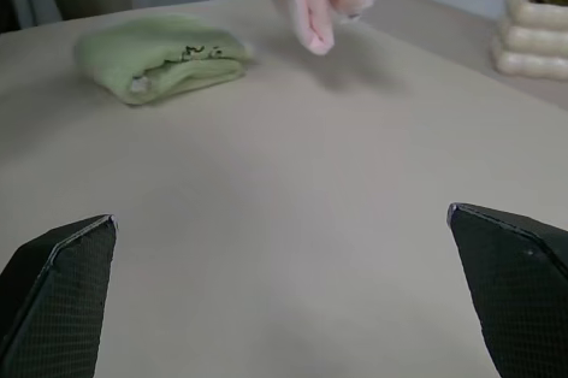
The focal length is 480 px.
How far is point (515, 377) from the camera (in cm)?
7.7
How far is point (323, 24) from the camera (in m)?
0.438
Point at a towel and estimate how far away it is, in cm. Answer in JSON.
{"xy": [152, 58], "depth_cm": 46.7}
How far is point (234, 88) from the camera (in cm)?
50.4
